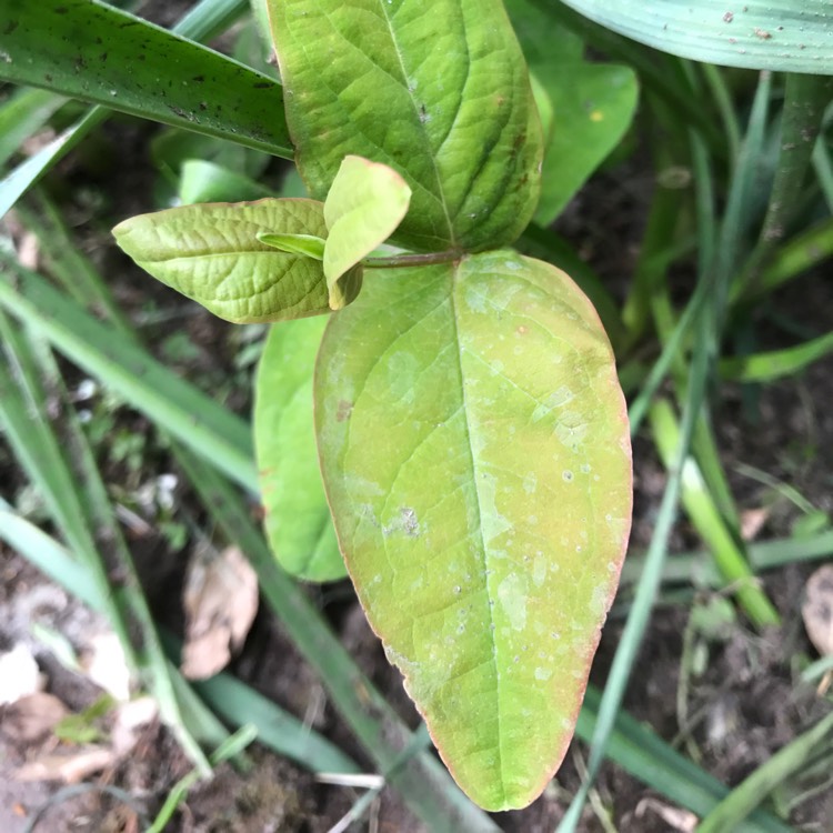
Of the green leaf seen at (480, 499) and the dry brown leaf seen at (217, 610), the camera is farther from the dry brown leaf.
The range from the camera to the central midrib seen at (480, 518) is 0.15 metres.
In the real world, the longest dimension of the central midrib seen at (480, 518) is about 0.08 metres.
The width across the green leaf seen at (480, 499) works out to 0.04 metres.
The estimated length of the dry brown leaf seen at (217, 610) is 0.03 metres.
